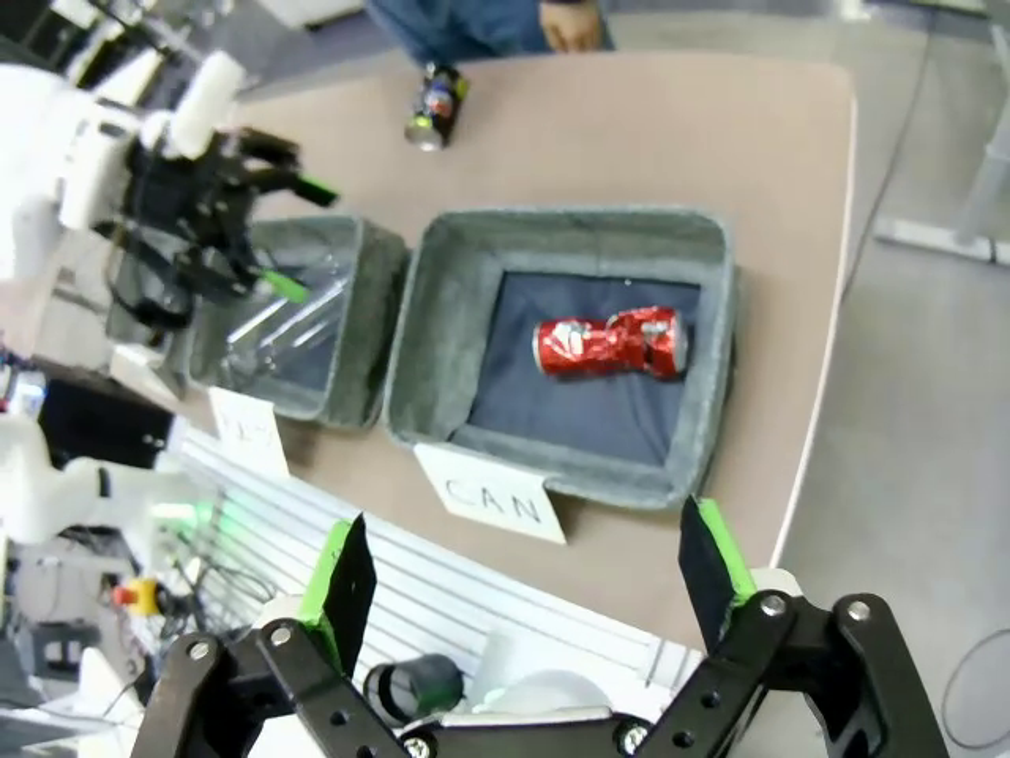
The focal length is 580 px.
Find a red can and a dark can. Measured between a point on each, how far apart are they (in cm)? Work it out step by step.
Red can: pixel (643, 338), depth ≈ 45.1 cm
Dark can: pixel (444, 90), depth ≈ 66.6 cm
Offset across the image ≈ 38.9 cm
Depth offset = 66.6 − 45.1 = 21.5 cm
Distance = √(offset across the image² + depth offset²) = √(38.9² + 21.5²) = 44.4 cm
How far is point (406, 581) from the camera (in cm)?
71.9
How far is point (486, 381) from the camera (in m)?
0.566
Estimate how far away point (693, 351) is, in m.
0.476
